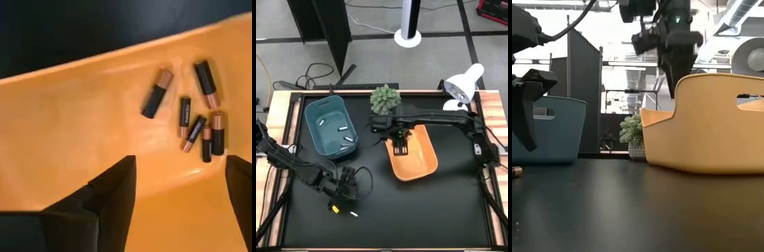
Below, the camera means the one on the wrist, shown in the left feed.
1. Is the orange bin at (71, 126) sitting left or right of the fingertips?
left
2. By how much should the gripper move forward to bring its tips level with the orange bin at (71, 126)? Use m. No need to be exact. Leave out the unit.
0.11
